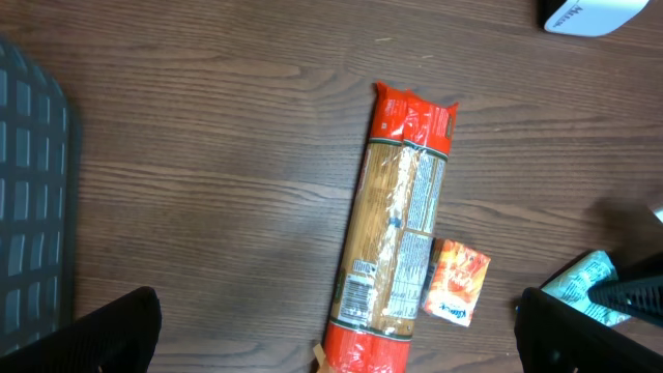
Is the grey grid @ (33, 103) inside 50 cm of the manipulator's finger tips? -> yep
Say whether the arm needs to shift left or right to align with the small orange packet @ (459, 264). -> right
how much further forward from the jaw tips to the small orange packet @ (459, 264)
Measure in centimeters. -> 19.5 cm
